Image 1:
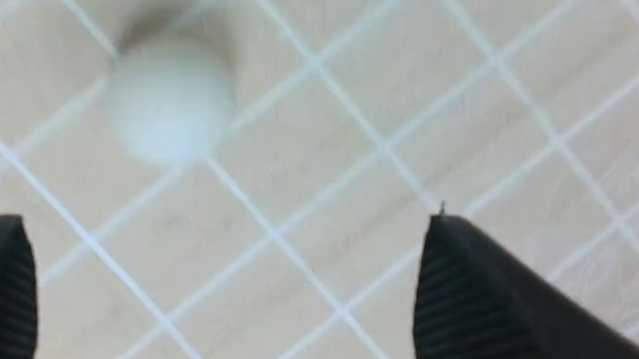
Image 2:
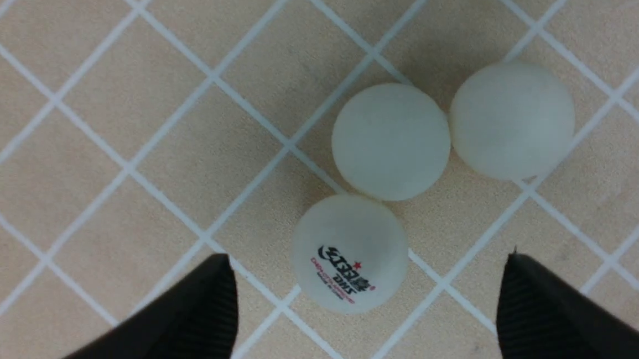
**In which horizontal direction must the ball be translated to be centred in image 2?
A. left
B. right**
A

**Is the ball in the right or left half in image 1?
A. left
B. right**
A

